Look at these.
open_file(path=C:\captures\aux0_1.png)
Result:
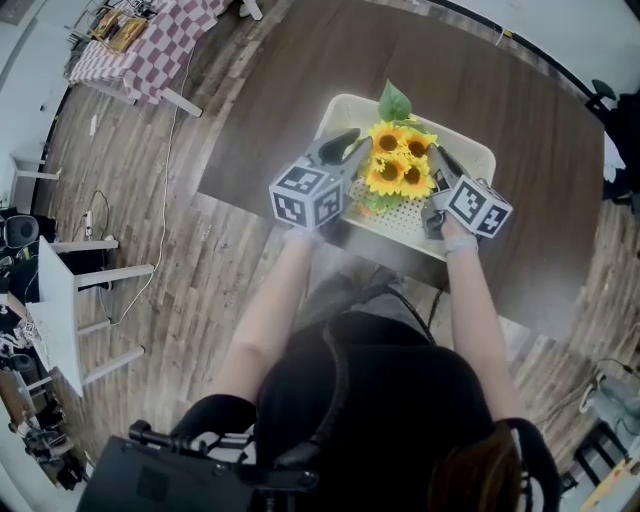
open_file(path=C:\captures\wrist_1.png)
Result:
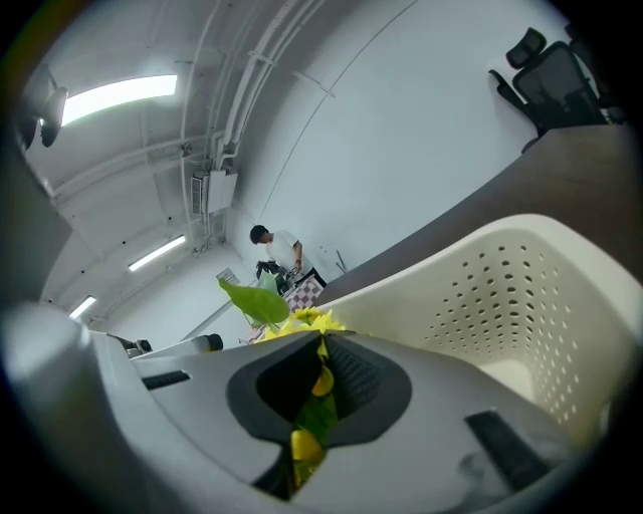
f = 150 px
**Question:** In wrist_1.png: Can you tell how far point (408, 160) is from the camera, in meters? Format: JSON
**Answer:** {"value_m": 1.15}

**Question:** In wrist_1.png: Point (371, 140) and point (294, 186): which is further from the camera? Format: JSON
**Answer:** {"value": "point (294, 186)"}

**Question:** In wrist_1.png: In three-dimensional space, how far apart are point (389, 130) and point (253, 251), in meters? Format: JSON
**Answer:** {"value_m": 3.41}

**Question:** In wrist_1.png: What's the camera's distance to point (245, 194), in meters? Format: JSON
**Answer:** {"value_m": 2.57}

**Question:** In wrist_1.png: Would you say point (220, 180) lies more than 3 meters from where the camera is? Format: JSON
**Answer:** {"value": false}

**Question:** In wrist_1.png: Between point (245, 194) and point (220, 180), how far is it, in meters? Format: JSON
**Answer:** {"value_m": 0.61}

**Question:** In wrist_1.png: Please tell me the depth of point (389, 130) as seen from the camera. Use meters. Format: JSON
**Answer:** {"value_m": 1.09}

